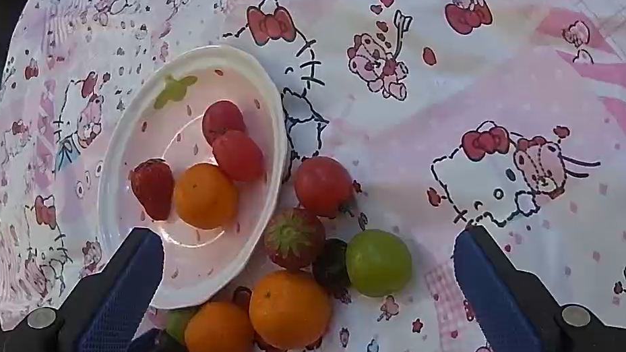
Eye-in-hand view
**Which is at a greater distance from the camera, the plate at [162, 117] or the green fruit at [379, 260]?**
plate

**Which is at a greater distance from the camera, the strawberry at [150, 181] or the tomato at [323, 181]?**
strawberry

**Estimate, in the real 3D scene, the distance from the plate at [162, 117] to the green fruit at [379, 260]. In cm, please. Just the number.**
24.1

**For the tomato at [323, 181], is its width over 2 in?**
no

